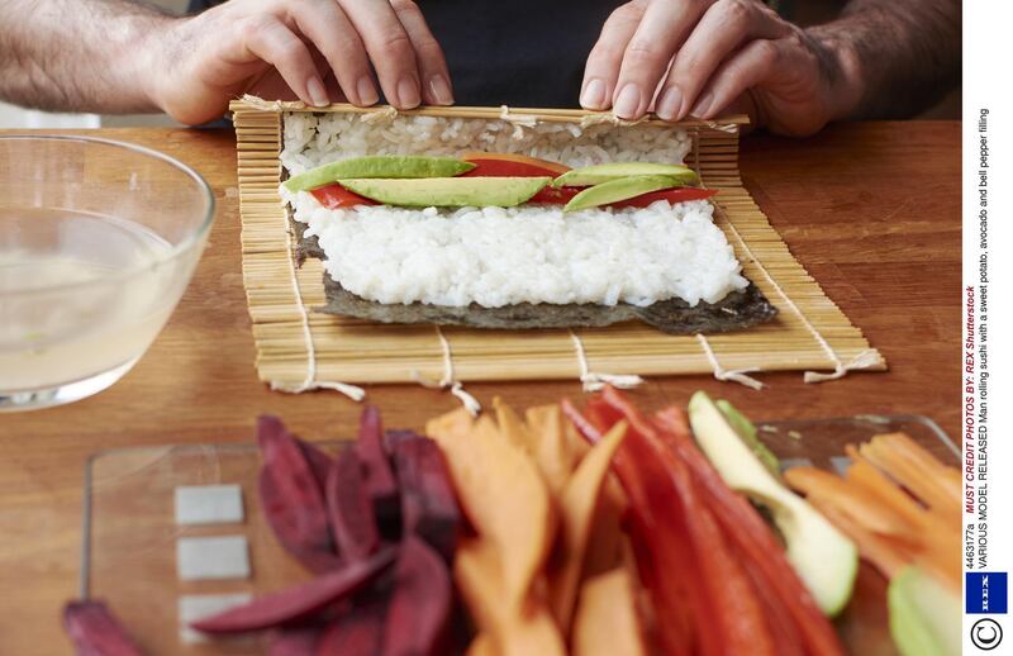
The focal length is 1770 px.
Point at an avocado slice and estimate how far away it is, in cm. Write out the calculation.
Pixel: (785, 508)
Opposite edges: (692, 399), (849, 597)
Size in pixels = sqrt((849 - 692)**2 + (597 - 399)**2) = 253 px
Physical size ~ 9.1 cm
Depth = focal length * physical size / size in pixels = 1770 * 9.1 / 253 = 63.7 cm
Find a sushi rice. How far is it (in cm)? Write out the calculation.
Pixel: (509, 234)
Opposite edges: (281, 193), (733, 253)
Size in pixels = sqrt((733 - 281)**2 + (253 - 193)**2) = 456 px
Physical size ~ 21.2 cm
Depth = focal length * physical size / size in pixels = 1770 * 21.2 / 456 = 82.3 cm
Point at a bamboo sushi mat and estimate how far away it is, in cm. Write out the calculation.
Pixel: (524, 351)
Opposite edges: (246, 275), (859, 331)
Size in pixels = sqrt((859 - 246)**2 + (331 - 275)**2) = 616 px
Physical size ~ 26.9 cm
Depth = focal length * physical size / size in pixels = 1770 * 26.9 / 616 = 77.3 cm
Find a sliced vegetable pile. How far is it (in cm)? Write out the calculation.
Pixel: (494, 182)
Opposite edges: (285, 182), (710, 190)
Size in pixels = sqrt((710 - 285)**2 + (190 - 182)**2) = 425 px
Physical size ~ 20.9 cm
Depth = focal length * physical size / size in pixels = 1770 * 20.9 / 425 = 87.0 cm
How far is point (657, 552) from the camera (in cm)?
62.2
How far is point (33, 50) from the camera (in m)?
1.070
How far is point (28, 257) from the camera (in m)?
0.744
